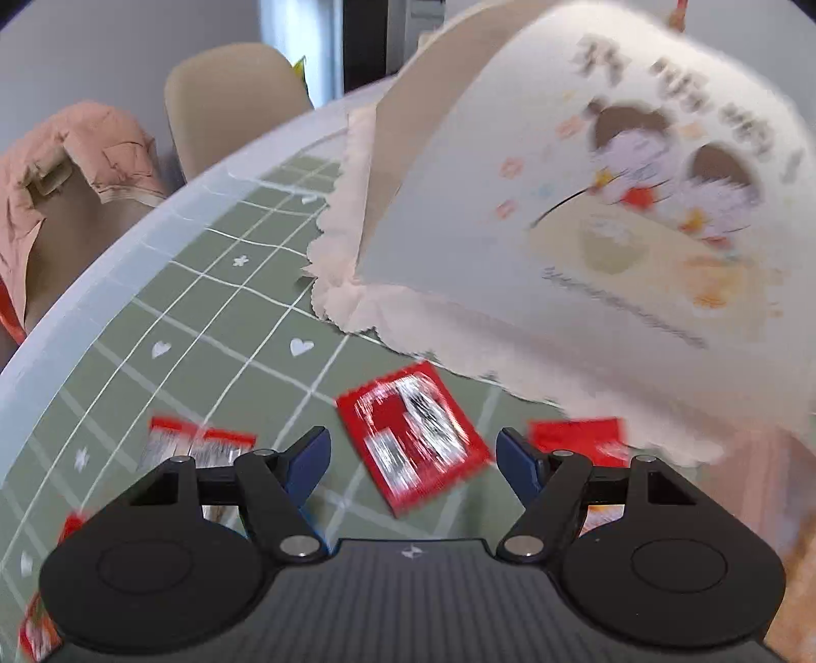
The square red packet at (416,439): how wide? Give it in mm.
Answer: 56 mm or so.
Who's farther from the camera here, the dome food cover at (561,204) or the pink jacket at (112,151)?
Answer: The pink jacket is more distant.
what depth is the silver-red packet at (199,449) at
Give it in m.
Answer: 0.170 m, roughly.
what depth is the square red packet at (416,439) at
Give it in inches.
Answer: 7.1 in, roughly.
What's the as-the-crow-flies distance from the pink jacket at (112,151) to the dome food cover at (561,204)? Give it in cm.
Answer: Just about 93.7 cm.
